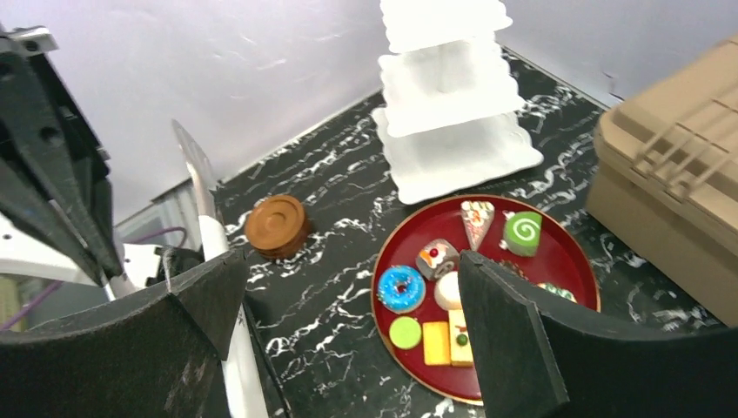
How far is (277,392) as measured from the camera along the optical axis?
1.752ft

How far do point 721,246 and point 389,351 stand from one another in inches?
15.18

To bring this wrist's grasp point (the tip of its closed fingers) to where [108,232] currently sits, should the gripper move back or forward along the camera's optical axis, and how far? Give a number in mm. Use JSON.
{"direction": "forward", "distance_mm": 69}

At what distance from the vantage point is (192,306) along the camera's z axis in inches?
4.06

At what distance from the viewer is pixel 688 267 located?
441mm

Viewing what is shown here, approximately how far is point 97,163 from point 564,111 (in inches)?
27.85

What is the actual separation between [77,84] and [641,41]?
88.7cm

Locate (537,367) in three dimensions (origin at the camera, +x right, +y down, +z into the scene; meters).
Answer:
(0.036, 0.033, 0.081)

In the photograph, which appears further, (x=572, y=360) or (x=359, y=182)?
(x=359, y=182)

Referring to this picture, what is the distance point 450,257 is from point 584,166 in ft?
0.938

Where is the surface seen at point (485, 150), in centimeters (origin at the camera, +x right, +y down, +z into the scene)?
(20.4, -11.1, 66.8)

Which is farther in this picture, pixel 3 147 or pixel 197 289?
pixel 3 147

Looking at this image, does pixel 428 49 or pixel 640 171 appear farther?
pixel 428 49

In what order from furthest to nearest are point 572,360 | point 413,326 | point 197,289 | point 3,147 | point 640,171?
point 413,326 > point 640,171 > point 3,147 > point 197,289 > point 572,360

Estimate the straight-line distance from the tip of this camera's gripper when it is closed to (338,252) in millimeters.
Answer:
487

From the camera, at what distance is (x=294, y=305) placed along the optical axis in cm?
59.7

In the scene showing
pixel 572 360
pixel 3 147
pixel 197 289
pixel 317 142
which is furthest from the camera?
pixel 317 142

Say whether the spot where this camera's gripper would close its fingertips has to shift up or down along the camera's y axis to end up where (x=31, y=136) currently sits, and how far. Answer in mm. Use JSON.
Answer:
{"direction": "up", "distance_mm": 55}

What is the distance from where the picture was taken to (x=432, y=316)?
20.97 inches

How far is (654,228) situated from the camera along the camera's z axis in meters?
0.453

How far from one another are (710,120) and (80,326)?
1.631 feet

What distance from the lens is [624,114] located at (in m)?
0.402

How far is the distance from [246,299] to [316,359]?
164mm

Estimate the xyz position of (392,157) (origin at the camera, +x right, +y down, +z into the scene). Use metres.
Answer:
(0.041, -0.102, 0.697)

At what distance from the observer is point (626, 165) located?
0.408 m

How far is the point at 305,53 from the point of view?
74.1 centimetres

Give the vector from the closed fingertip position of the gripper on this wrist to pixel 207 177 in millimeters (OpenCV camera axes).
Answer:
(-98, -41, 95)
